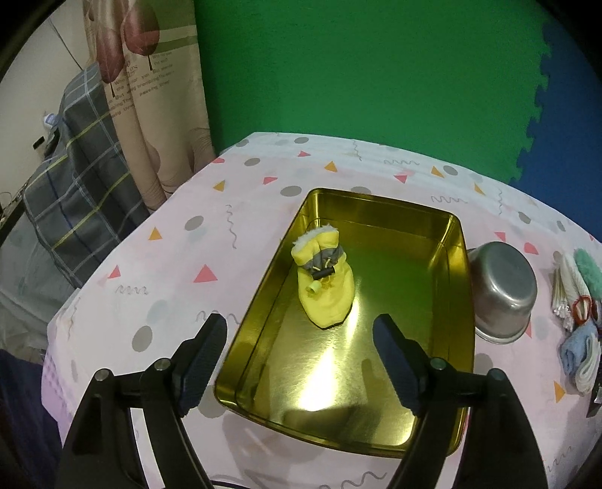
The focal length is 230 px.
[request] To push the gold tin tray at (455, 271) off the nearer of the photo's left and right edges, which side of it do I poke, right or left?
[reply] left
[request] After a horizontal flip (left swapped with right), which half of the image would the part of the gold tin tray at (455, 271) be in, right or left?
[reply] left
